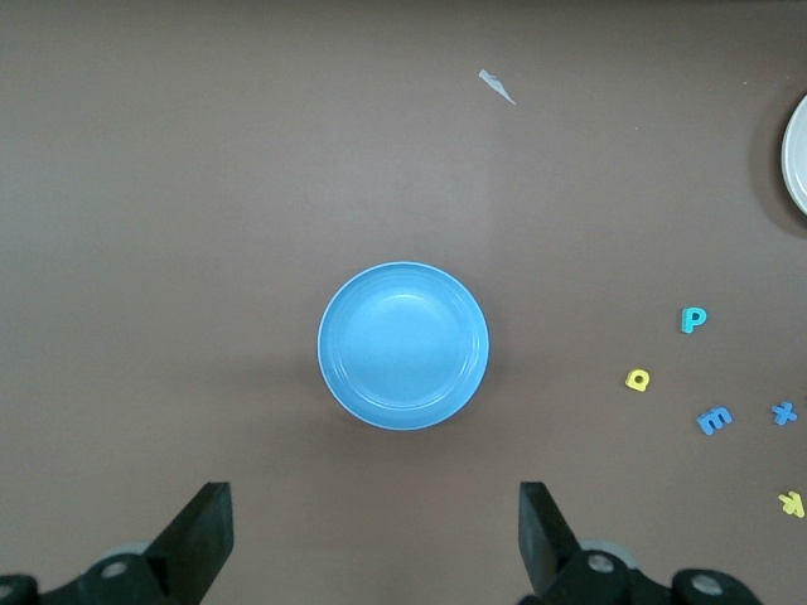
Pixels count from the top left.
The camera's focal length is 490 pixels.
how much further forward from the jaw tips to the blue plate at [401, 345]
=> 417 millimetres
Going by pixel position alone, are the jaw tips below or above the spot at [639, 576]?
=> above
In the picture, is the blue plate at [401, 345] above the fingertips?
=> yes
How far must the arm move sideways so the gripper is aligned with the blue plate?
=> right: 3 millimetres
